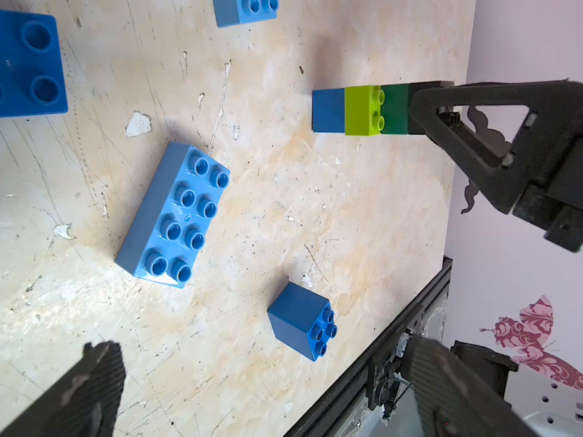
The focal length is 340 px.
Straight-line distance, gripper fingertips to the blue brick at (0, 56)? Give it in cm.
Around 11.9 cm to the blue brick at (0, 56).
